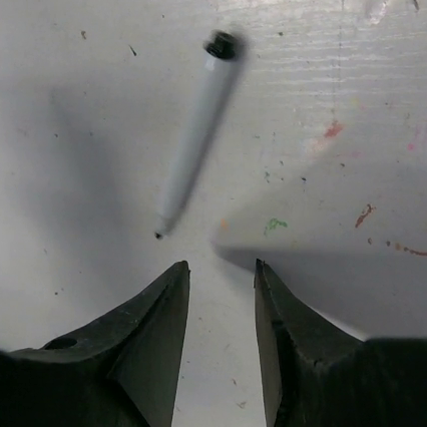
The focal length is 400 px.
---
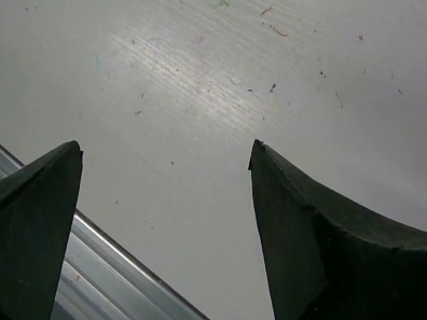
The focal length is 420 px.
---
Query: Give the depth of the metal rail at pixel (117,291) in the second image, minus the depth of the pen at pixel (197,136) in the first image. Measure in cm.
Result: 22.3 centimeters.
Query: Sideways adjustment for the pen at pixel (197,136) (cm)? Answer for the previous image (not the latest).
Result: 0.8 centimeters to the left.
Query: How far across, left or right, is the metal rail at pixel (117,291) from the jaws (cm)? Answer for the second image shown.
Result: 4.8 centimeters to the left.
